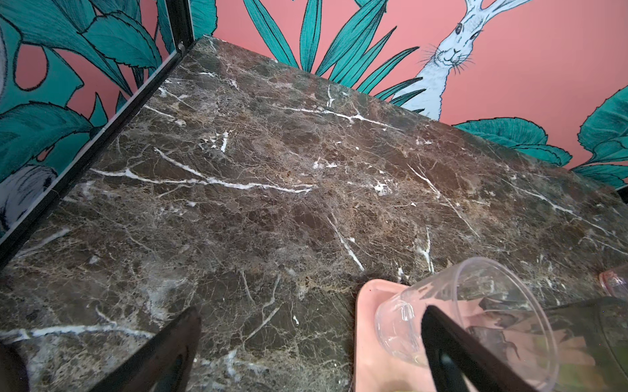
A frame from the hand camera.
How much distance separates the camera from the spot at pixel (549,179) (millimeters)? approximately 562 millimeters
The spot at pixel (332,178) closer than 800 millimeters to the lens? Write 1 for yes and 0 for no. 1
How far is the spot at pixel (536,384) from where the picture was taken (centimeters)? approximately 15.8 centimeters
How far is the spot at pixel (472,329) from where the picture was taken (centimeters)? approximately 22.0 centimeters
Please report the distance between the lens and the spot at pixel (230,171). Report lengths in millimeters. approximately 326 millimeters
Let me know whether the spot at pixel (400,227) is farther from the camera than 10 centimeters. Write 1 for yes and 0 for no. 1
